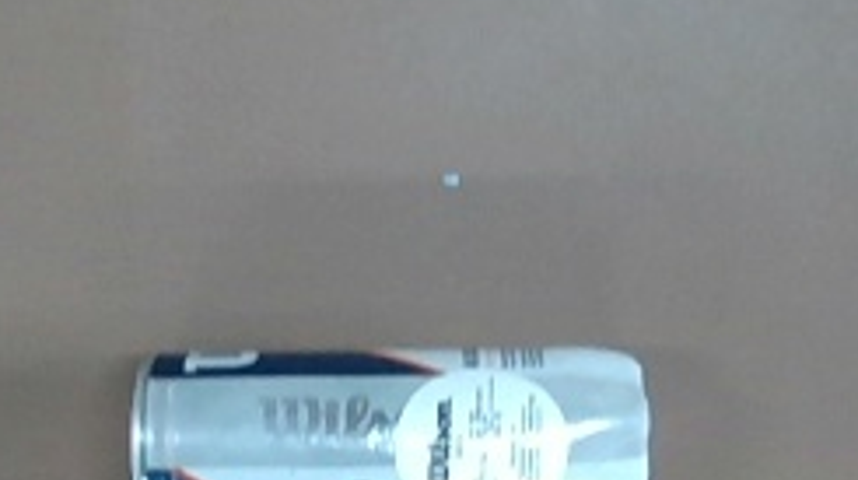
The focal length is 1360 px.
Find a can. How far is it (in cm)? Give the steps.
Position in the image: (376, 432)
Edge pixels: (134, 436), (646, 436)
Apparent size = 646 − 134 = 512 px
Real size ≈ 20.7 cm
Depth = focal length × real size / apparent size = 1360 × 20.7 / 512 = 55.0 cm
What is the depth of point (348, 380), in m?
0.56
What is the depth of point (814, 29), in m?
0.59
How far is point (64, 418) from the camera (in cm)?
62.0
